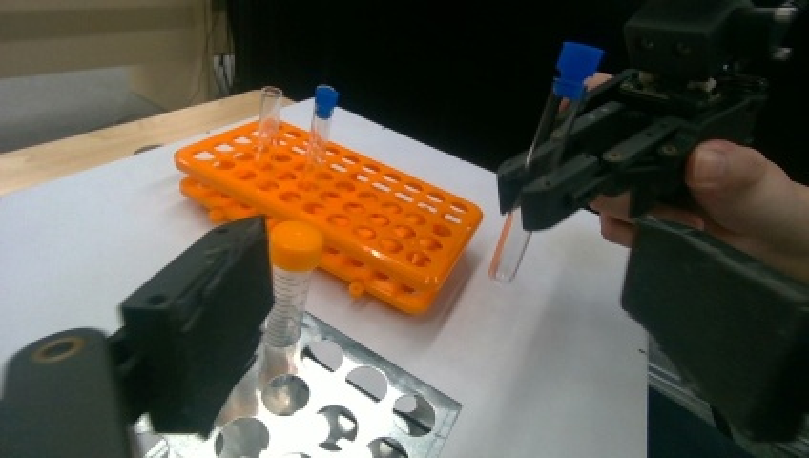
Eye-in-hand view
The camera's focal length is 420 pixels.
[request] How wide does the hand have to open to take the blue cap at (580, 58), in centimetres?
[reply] Probably around 1.4 centimetres.
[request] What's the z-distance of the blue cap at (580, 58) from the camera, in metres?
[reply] Roughly 0.165 metres from the viewpoint.
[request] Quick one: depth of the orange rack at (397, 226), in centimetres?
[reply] Estimated at 32.3 centimetres.
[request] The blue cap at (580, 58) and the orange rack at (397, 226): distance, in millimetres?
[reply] Approximately 187 millimetres.
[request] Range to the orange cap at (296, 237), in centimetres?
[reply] Its depth is about 16.2 centimetres.
